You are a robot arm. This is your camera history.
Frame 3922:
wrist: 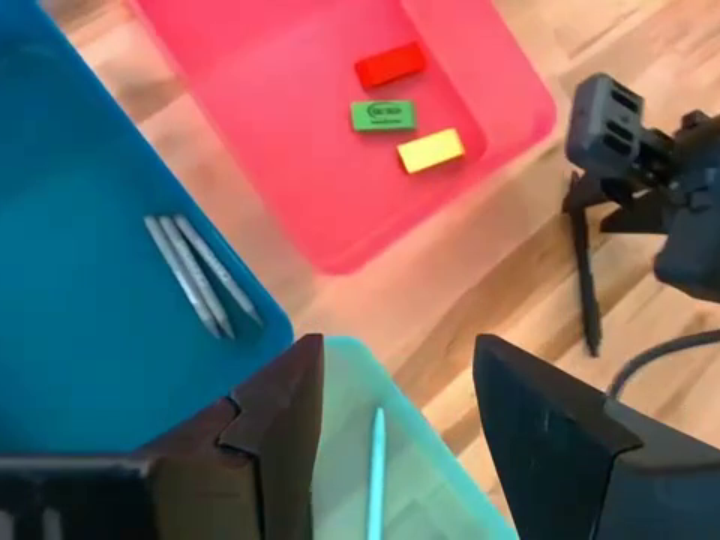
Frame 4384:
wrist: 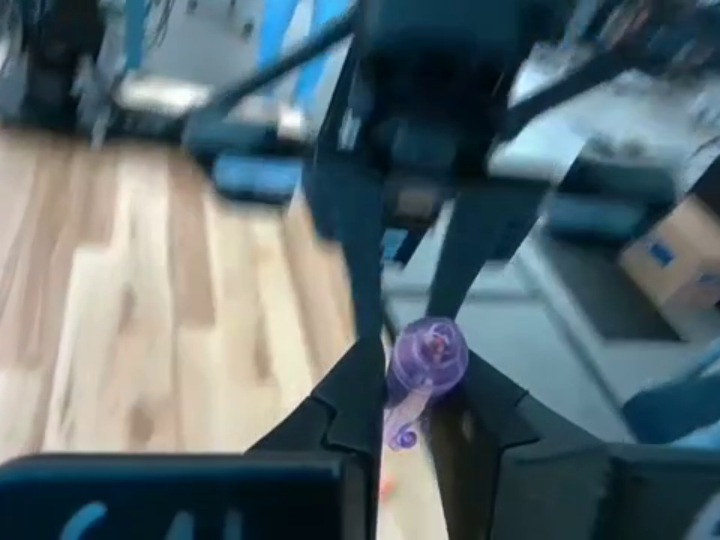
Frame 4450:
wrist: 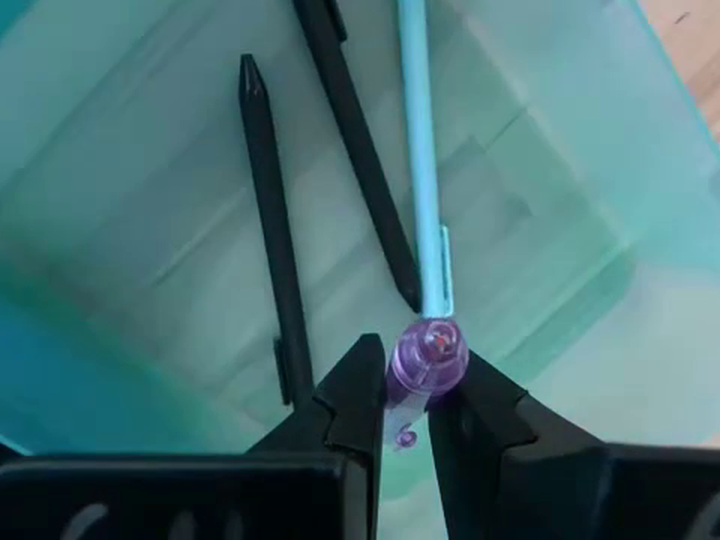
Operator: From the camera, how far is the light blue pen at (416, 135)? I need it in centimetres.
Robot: 17.6 cm.
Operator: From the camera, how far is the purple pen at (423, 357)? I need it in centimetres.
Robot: 8.3 cm.
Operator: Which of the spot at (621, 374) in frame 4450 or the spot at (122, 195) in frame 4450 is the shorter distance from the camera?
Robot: The spot at (122, 195) in frame 4450.
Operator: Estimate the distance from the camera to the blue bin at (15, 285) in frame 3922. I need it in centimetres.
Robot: 29.0 cm.
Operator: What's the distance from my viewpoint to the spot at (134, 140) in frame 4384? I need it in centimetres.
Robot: 64.5 cm.
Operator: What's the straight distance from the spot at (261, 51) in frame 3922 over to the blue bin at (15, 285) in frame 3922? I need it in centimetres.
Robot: 21.6 cm.
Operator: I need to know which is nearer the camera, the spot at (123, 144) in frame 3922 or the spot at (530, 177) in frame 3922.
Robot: The spot at (123, 144) in frame 3922.
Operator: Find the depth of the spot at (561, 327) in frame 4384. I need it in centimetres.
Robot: 215.3 cm.
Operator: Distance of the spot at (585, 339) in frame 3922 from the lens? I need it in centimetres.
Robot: 37.5 cm.
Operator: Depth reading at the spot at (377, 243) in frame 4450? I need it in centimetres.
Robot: 19.2 cm.
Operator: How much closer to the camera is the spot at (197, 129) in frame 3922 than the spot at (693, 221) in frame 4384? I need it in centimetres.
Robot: 236.7 cm.
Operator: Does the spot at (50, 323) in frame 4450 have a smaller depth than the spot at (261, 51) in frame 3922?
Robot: Yes.
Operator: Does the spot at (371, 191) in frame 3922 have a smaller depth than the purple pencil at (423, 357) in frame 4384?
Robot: No.
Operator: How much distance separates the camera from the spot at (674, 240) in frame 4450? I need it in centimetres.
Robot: 21.8 cm.
